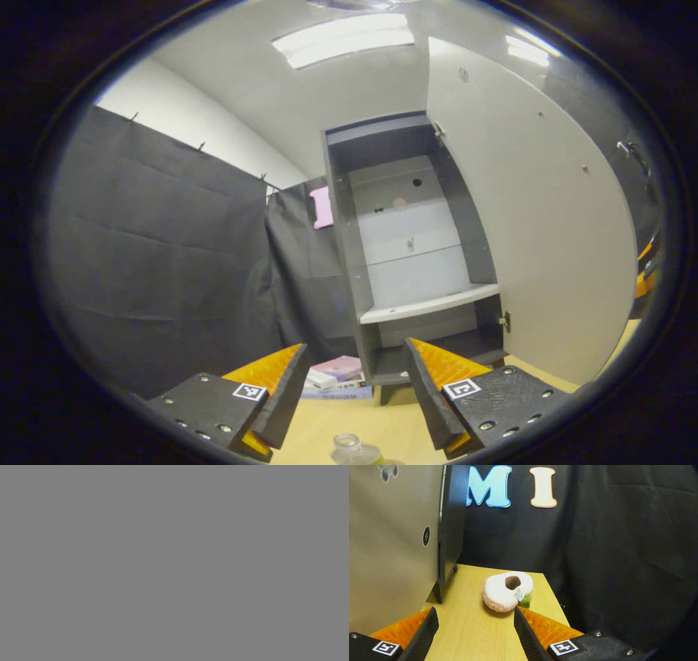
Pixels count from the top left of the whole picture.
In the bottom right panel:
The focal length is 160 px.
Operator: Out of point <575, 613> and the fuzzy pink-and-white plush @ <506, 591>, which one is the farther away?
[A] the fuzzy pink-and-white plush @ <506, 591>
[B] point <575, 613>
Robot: B
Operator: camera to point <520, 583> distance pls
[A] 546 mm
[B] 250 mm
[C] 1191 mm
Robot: A
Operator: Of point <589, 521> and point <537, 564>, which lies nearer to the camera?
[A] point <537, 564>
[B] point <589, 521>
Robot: B
